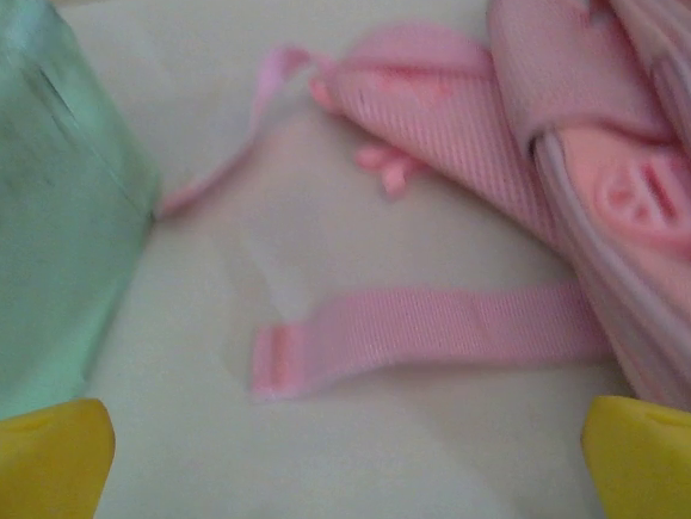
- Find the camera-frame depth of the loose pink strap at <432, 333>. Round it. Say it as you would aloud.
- Fifteen centimetres.
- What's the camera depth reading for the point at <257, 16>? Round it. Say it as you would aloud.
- Thirty-one centimetres.
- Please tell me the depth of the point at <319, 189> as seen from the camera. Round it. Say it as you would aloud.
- Twenty centimetres.
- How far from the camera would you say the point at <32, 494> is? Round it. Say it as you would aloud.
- Seven centimetres.
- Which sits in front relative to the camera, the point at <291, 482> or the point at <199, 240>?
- The point at <291, 482>.
